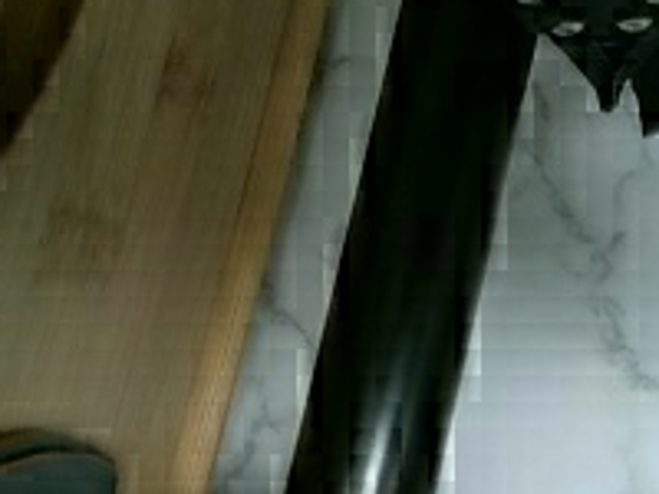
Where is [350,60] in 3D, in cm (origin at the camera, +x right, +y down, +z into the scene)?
(0.5, -4.2, 23.4)

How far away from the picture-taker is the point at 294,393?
224 millimetres

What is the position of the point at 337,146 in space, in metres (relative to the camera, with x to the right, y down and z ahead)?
(0.002, -0.023, 0.232)

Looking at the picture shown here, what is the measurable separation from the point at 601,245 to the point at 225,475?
0.315 ft

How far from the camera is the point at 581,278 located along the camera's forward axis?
0.217m

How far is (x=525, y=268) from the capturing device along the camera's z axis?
22.0 centimetres

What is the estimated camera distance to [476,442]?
0.215 meters

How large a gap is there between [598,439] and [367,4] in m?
0.110

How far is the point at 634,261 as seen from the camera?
216mm

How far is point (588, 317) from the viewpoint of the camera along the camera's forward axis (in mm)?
215

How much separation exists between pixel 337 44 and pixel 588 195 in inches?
2.61

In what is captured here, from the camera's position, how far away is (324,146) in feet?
0.761

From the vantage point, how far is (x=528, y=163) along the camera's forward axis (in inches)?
8.85

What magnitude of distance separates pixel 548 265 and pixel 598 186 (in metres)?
0.021

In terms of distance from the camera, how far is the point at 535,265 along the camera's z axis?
220 millimetres

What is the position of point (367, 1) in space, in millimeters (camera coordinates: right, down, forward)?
(9, -56, 234)
